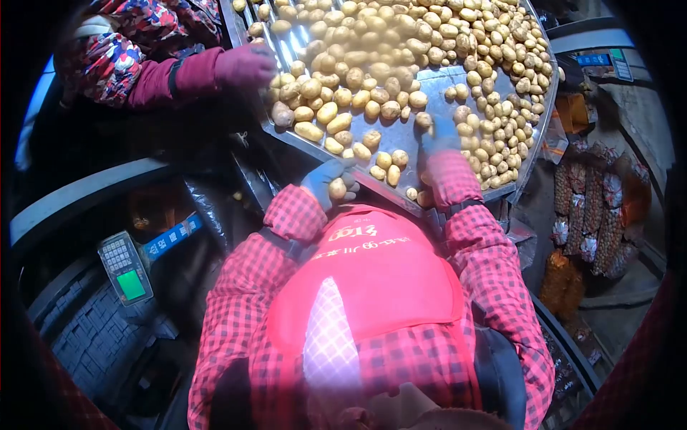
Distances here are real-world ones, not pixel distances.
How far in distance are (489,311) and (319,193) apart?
0.340 metres

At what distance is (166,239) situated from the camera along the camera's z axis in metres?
0.650

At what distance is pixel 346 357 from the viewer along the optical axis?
0.448ft

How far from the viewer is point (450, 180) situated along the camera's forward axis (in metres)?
0.407

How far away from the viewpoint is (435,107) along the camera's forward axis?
48.3cm

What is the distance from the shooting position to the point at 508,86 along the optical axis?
0.425 m

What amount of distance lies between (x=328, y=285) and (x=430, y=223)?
35.9cm

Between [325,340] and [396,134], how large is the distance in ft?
1.648

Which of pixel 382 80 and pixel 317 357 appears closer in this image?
pixel 317 357

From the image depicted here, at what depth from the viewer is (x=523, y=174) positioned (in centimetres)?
50.4

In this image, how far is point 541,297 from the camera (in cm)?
119.7

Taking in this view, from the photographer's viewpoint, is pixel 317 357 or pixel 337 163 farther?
pixel 337 163

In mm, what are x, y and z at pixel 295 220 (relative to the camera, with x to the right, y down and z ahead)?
(-90, 1, 378)

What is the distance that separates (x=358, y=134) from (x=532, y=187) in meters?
1.453

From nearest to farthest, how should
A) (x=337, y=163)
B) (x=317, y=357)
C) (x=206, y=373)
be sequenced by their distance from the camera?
(x=317, y=357), (x=206, y=373), (x=337, y=163)

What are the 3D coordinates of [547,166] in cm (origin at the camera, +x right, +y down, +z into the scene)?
(139.7, -36.8, 102.1)

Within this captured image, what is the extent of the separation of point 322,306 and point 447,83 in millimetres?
582

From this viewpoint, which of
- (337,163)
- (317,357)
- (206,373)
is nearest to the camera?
(317,357)

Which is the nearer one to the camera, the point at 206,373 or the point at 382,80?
the point at 206,373

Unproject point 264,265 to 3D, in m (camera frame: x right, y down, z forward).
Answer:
(-0.137, 0.075, 0.342)

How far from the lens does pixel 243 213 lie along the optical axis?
0.860 m

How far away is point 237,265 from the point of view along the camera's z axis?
332mm

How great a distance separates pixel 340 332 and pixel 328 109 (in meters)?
0.457
